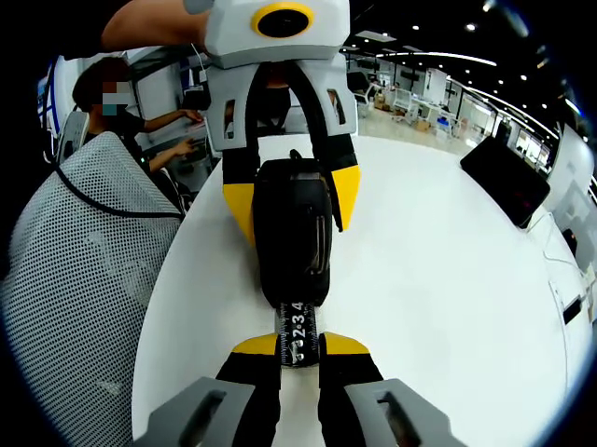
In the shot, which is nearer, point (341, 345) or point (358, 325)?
point (341, 345)

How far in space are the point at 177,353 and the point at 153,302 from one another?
0.058 m

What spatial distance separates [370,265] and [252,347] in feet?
0.403

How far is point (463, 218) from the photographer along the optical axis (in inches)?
8.23

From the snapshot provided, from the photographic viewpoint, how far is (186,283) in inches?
6.06

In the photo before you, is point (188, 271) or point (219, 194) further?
point (219, 194)

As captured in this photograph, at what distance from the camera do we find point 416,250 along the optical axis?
176 mm

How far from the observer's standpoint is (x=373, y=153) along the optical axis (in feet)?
1.085

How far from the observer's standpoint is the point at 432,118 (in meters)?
2.706

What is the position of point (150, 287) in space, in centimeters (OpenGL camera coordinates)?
(-16.4, -5.6, -16.6)

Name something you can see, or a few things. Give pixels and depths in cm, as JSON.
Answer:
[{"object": "tape measure", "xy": [294, 234], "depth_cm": 10.5}, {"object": "blade", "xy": [297, 326], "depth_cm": 11.8}]

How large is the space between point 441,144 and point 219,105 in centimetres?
358.6

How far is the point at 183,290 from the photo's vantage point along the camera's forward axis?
0.149 meters

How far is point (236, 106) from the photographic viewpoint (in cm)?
10.1

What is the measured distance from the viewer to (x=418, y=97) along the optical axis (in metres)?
2.953

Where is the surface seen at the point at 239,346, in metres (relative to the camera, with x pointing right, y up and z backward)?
(-0.029, -0.053, -0.081)

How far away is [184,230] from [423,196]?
0.314 metres

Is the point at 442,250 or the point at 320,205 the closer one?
the point at 320,205
